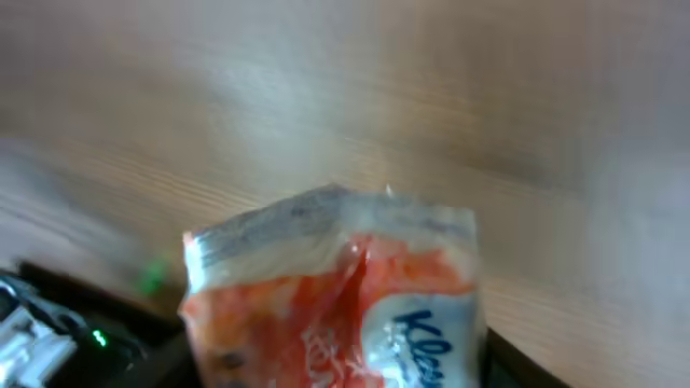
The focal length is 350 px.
The distance from the camera to point column 209, row 122 is 14.5 centimetres.
Taking depth into account, point column 209, row 122 and point column 426, row 196 are 9.3 centimetres apart.
The camera is separated from point column 95, row 152 by 18.8 centimetres.
The Euclidean distance from point column 147, row 154 to point column 418, row 289 measures 16.0 centimetres.
Of point column 484, row 171 and point column 400, row 355, the one sitting further away is point column 484, row 171.
The picture puts point column 426, row 196 at a depth of 13.4 centimetres.
